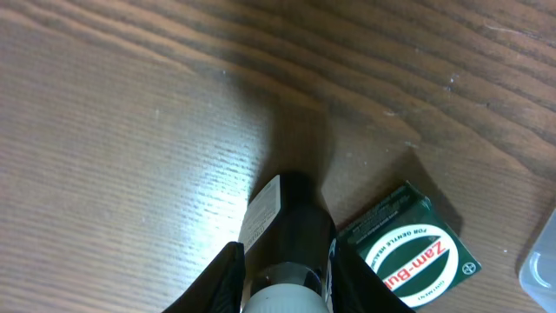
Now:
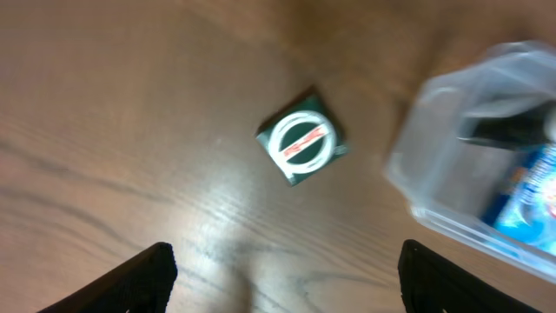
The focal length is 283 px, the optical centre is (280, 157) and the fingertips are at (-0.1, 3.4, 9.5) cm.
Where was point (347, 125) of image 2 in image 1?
[462, 210]
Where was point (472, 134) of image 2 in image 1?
out of view
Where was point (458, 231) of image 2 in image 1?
out of view
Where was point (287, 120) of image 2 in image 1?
[390, 238]
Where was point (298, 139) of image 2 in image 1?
[406, 263]
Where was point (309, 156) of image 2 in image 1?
[426, 281]
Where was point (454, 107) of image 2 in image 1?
out of view
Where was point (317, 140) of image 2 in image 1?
[436, 259]
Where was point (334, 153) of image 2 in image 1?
[462, 273]
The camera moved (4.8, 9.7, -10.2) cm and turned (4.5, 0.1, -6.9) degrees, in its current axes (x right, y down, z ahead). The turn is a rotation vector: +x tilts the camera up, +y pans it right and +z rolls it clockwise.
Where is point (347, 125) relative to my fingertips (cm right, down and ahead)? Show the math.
Match in image 1: (462, 210)
Lens distortion: small
Corrected for the turn = (462, 210) rotated by (-4.5, -0.1, 6.9) degrees = (456, 255)
Shift in y = 255 - 125 = 130 px
Pixels from centre = 255 - 157 = 98 px
Depth = (focal length · move down - pixels from centre · move ahead) / shift = (283 · 9.7 - 98 · (-10.2)) / 130 = (2745.1 - (-999.6)) / 130 = 3744.7 / 130 = 28.8 cm
Right of the camera = (x - centre x) · depth / focal length = (347 - 280) · 28.8 / 283 = 6.8 cm
Down from the camera = (y - centre y) · depth / focal length = (125 - 157) · 28.8 / 283 = -3.3 cm
From the fingertips = (right, down, depth) - fingertips = (6.8, -3.3, 28.8) - (-0.1, 3.4, 9.5) = (6.9, -6.7, 19.3) cm
Between the fingers? no
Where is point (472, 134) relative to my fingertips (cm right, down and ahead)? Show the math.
Match in image 1: out of view, so can't triangulate
Depth by eye ≈ 27.3 cm
Right of the camera ≈ 18.7 cm
Down from the camera ≈ -2.2 cm
From the fingertips = (right, down, depth) - fingertips = (18.7, -2.2, 27.3) - (-0.1, 3.4, 9.5) = (18.8, -5.6, 17.8) cm
Between the fingers? no
